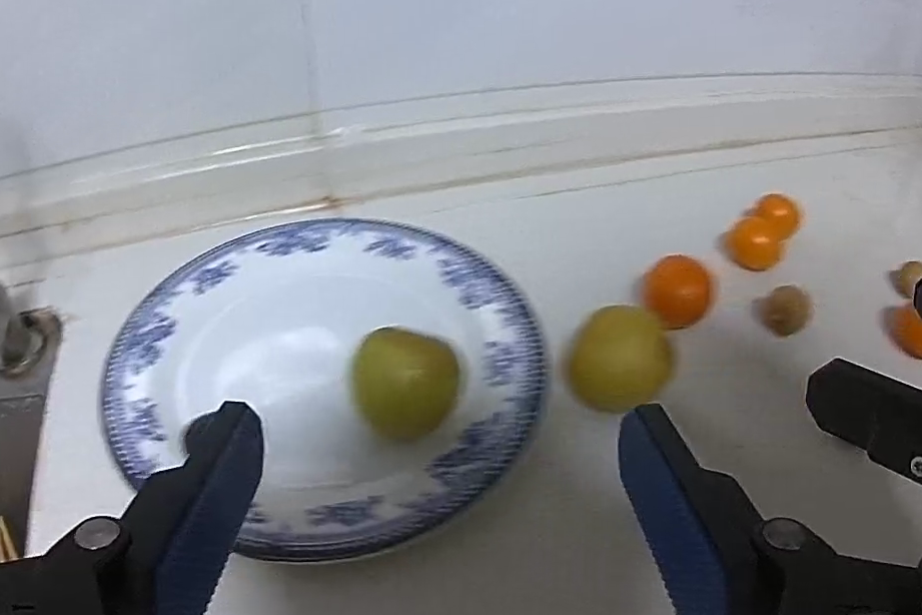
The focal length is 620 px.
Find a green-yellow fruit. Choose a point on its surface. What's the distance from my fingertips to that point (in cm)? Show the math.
Where the fingertips would meet: pixel (440, 412), depth ≈ 13.1 cm
Green-yellow fruit: pixel (405, 375), depth ≈ 24.2 cm
Forward = object depth − fingertip depth = 24.2 − 13.1 = 11.1 cm
Right of the fingertips ≈ -1.4 cm
Down from the fingertips ≈ 1.4 cm
Distance = √(forward² + right² + down²) = √(11.1² + (-1.4)² + 1.4²) = 11.3 cm
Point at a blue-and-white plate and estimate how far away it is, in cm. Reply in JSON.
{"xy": [266, 321], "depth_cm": 31.6}
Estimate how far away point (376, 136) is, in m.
0.399
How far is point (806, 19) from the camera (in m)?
0.450
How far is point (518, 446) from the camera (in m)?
0.245
